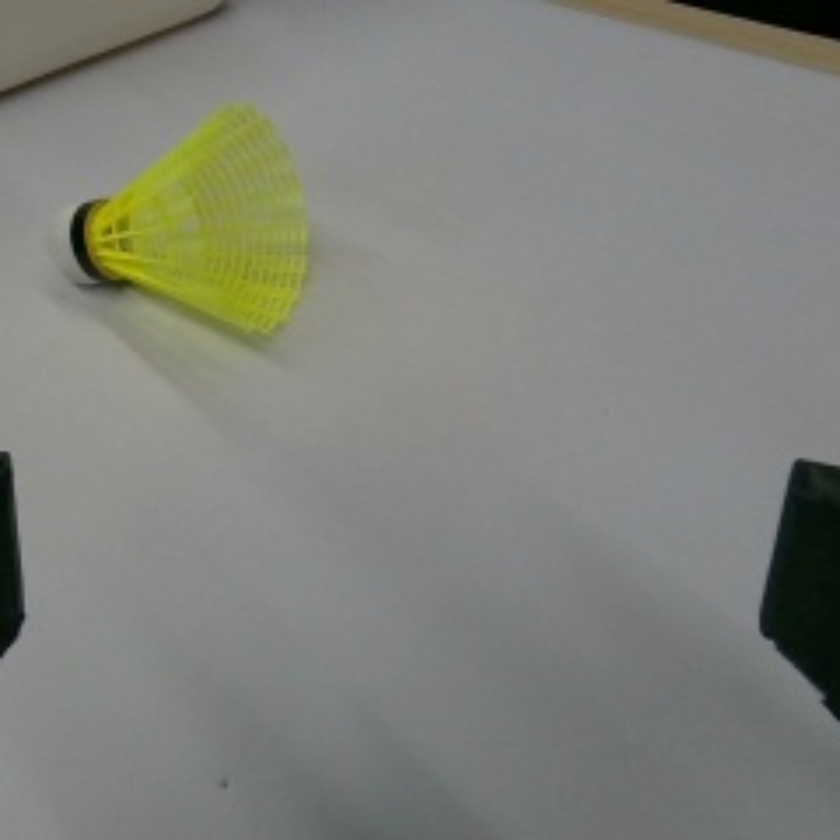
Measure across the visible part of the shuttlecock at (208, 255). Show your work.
Actual size ≈ 5.9 cm
Endpoints: (150, 169), (262, 334)
Size in pixels = √((262 - 150)² + (334 - 169)²) = 199 px
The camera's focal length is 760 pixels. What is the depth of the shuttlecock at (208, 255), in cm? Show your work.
Depth = focal length · actual size / size in pixels = 760 · 5.9 / 199 = 22.5 cm
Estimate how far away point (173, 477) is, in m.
0.202
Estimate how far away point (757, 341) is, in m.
0.224
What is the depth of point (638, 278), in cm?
24.7
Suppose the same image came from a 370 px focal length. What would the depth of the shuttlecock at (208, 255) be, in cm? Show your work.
Depth = focal length · actual size / size in pixels = 370 · 5.9 / 199 = 11.0 cm
